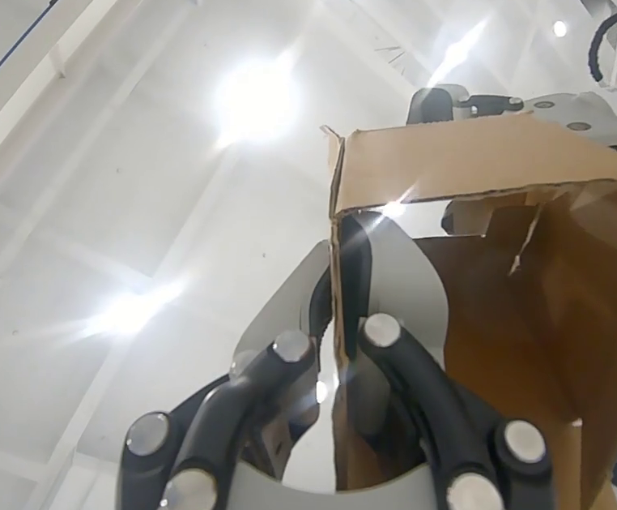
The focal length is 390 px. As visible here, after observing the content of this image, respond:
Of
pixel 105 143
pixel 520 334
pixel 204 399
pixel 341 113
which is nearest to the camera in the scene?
pixel 204 399

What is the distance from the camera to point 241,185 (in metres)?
3.40

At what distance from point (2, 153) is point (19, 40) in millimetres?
815

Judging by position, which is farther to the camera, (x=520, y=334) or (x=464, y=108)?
(x=464, y=108)

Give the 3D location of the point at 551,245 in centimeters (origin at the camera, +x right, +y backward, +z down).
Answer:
(9.6, -14.5, -0.4)

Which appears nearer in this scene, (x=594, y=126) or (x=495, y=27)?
(x=594, y=126)

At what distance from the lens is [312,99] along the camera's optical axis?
3.49 m

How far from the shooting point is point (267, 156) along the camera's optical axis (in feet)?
11.26

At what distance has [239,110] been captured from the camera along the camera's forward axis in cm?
334.0

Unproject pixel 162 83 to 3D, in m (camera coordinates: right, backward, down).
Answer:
(-1.206, -3.157, -1.442)

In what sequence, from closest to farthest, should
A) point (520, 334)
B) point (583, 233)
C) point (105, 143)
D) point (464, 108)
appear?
point (583, 233) < point (520, 334) < point (464, 108) < point (105, 143)

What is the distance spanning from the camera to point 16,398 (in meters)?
3.02

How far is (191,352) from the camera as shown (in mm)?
3439

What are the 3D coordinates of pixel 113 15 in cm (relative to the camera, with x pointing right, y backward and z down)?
(-156.2, -295.9, -192.7)

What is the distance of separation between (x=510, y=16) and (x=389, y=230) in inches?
205.52

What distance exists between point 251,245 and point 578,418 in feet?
11.08

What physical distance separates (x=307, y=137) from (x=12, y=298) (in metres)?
2.77

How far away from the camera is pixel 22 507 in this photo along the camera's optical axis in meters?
3.06

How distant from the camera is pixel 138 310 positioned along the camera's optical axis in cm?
329.4

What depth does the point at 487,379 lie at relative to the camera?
0.17m

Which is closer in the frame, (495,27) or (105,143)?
(105,143)

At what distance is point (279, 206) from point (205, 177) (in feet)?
2.28

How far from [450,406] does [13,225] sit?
143.77 inches
